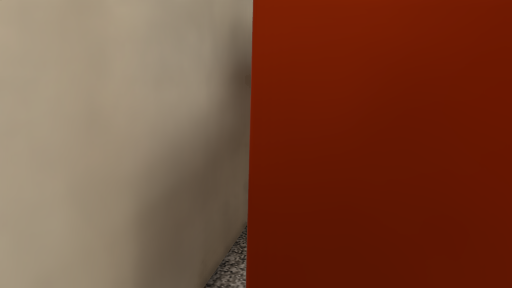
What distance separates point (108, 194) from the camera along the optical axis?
1.907 ft

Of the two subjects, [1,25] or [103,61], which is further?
[103,61]

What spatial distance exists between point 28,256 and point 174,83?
425mm

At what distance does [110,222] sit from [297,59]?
402mm

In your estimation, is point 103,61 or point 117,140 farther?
point 117,140

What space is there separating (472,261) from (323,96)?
297 millimetres

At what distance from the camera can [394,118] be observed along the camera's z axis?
0.463 metres

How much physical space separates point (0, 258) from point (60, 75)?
23.1 cm

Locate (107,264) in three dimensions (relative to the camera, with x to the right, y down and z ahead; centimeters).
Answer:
(-24.8, 20.1, 59.6)

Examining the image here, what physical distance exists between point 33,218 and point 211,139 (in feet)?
1.857

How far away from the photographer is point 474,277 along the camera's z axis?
480 millimetres

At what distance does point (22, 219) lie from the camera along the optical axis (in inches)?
16.98

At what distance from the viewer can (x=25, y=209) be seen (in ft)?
1.424

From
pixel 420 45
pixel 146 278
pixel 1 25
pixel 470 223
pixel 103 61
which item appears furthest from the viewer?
pixel 146 278

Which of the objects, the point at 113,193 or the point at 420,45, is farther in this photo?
the point at 113,193

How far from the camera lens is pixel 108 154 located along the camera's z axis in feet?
1.877

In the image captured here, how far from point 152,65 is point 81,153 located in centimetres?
23.0

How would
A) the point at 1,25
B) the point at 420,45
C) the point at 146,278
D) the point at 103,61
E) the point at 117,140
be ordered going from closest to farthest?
the point at 1,25
the point at 420,45
the point at 103,61
the point at 117,140
the point at 146,278

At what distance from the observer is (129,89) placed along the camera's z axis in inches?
23.96

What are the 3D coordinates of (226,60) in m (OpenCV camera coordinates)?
(-0.085, -0.242, 1.033)

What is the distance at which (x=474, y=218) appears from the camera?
1.520 feet

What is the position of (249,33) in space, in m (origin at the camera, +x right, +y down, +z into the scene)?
(-0.022, -0.377, 1.216)

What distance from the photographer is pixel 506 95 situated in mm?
422
